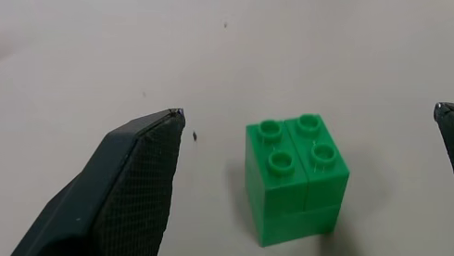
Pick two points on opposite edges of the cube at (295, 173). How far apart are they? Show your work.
Real size ≈ 4.4 cm
Opposite edges: (284, 121), (310, 235)
Size in the image = √((310 - 284)² + (235 - 121)²) = 117 px
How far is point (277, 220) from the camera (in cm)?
12.7
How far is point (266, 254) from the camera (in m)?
0.134
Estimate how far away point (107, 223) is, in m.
0.059
